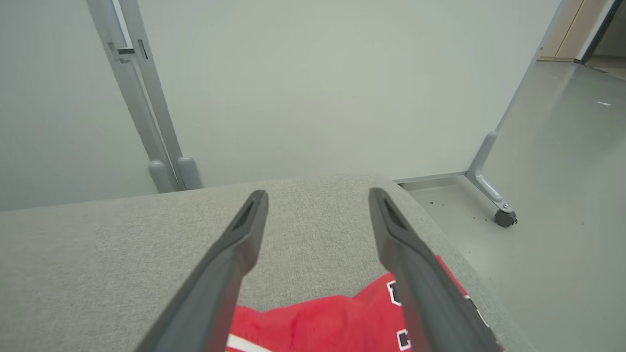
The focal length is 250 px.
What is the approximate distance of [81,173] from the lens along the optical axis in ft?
1.869

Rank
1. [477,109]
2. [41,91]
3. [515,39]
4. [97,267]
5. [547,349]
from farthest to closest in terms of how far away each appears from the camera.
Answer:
[477,109] → [515,39] → [547,349] → [41,91] → [97,267]

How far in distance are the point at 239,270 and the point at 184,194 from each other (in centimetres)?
32.4

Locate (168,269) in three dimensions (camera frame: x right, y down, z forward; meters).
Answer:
(-0.145, 0.094, 0.249)

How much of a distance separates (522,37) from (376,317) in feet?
2.791

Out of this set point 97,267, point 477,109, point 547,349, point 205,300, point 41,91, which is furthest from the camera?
point 477,109

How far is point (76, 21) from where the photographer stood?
1.345 feet

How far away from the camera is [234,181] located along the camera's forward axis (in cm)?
71.1

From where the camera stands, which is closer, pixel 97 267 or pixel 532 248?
pixel 97 267

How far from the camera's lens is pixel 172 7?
44.4 centimetres

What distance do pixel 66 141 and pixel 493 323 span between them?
0.789 metres

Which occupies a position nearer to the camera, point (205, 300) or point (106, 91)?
point (205, 300)

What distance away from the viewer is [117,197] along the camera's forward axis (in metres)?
0.630

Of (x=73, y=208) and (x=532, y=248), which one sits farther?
(x=532, y=248)

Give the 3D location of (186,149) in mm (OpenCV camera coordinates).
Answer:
(-312, -65, 616)

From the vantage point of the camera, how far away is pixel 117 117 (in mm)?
523

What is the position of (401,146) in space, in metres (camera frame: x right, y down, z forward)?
(0.278, -0.092, 0.797)

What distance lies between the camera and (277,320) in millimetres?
198

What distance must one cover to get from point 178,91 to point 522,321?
97.4 cm

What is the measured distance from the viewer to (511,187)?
1.030m

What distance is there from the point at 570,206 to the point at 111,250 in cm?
137.4

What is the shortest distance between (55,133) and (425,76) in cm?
86.9

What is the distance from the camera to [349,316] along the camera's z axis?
200mm
